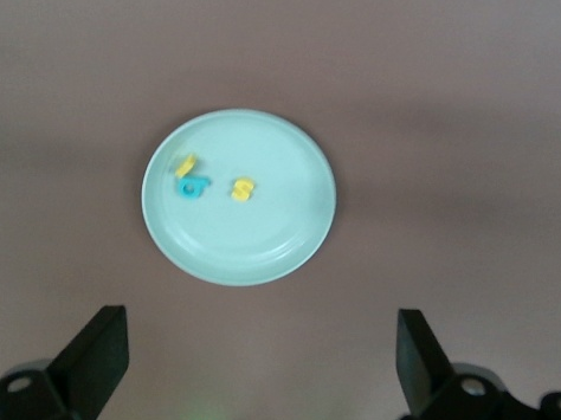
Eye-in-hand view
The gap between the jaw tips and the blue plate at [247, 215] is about 34.0cm.
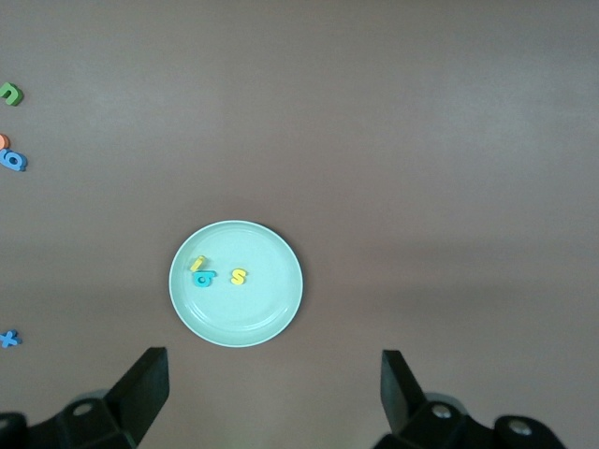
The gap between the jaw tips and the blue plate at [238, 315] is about 42.4cm.
